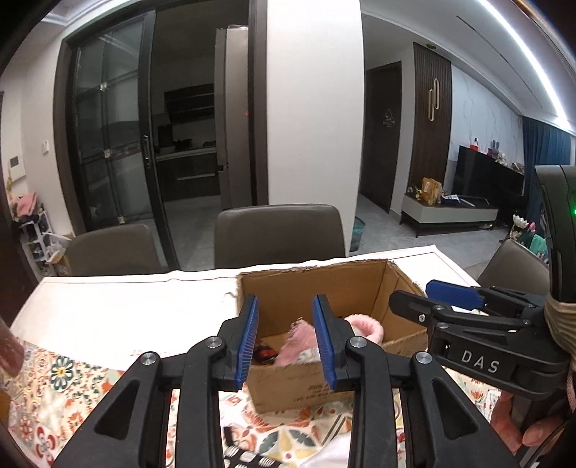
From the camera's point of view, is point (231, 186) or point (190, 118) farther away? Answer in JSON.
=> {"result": "point (190, 118)"}
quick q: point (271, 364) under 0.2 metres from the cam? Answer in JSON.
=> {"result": false}
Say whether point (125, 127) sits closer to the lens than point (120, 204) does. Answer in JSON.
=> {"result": true}
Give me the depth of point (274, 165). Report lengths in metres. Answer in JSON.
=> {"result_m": 1.25}
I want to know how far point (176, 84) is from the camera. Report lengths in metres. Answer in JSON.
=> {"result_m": 2.35}
